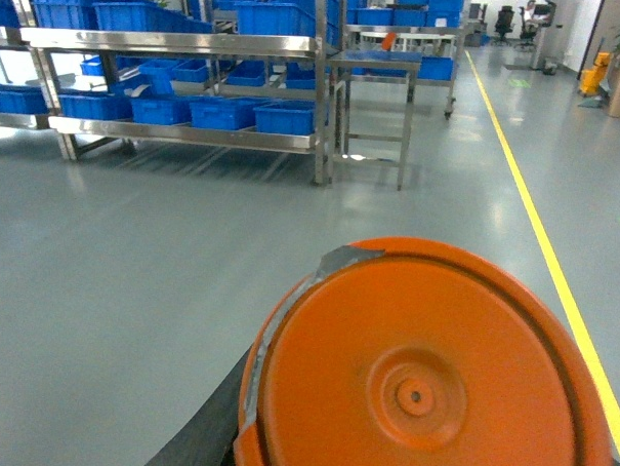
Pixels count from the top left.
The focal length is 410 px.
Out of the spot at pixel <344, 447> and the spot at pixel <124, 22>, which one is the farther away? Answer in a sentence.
When the spot at pixel <344, 447> and the spot at pixel <124, 22> are compared by camera distance, the farther is the spot at pixel <124, 22>.
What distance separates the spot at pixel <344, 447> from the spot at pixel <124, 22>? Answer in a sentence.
The distance of the spot at pixel <344, 447> from the spot at pixel <124, 22> is about 287.6 centimeters.
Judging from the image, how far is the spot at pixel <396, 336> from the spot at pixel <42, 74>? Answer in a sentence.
The distance from the spot at pixel <396, 336> to the spot at pixel <42, 74> is 335.1 centimeters.
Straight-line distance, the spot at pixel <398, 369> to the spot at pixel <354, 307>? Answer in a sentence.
The 3D distance between the spot at pixel <398, 369> and the spot at pixel <354, 307> comes to 1.5 centimeters.
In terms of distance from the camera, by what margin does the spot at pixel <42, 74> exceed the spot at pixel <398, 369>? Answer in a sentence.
The offset in depth of the spot at pixel <42, 74> relative to the spot at pixel <398, 369> is 265.8 centimeters.
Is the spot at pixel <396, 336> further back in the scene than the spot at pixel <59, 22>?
no
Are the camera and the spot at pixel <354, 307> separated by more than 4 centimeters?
yes
